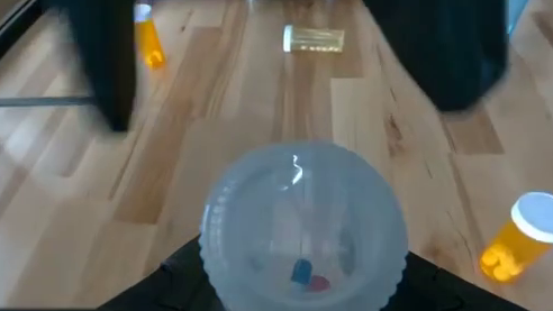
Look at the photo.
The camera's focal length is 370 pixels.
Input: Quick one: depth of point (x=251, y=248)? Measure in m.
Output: around 0.067 m
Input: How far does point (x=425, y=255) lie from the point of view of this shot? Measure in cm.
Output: around 23.8 cm
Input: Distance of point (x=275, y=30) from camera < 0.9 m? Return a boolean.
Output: true
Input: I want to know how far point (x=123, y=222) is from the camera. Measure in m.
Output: around 0.269 m
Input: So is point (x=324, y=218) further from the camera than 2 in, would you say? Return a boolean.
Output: true
